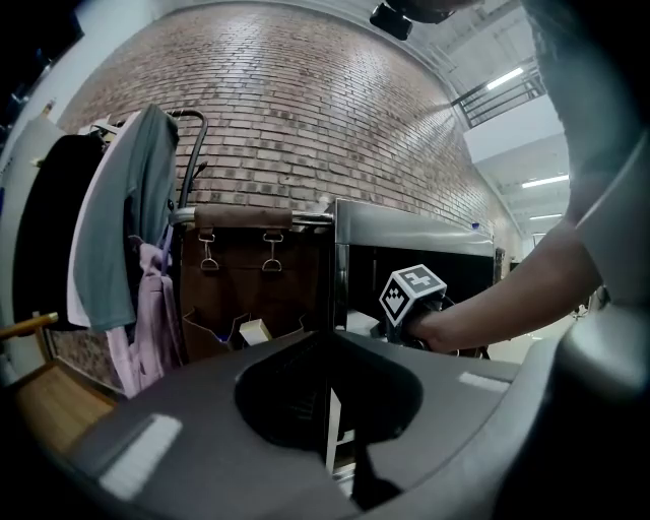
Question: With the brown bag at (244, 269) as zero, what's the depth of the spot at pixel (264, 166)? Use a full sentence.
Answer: How much farther the spot at pixel (264, 166) is than the brown bag at (244, 269) from the camera: 392 mm.

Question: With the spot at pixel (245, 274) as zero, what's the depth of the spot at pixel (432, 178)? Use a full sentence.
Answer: How much farther the spot at pixel (432, 178) is than the spot at pixel (245, 274) from the camera: 828 mm.

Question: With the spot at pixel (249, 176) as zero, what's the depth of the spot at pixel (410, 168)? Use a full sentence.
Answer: How much farther the spot at pixel (410, 168) is than the spot at pixel (249, 176) from the camera: 361 mm.

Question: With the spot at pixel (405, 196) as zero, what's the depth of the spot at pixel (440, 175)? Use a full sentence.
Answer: How much farther the spot at pixel (440, 175) is than the spot at pixel (405, 196) from the camera: 186 mm.

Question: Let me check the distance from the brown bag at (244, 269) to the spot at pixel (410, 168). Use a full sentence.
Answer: distance from the brown bag at (244, 269) to the spot at pixel (410, 168) is roughly 1266 mm

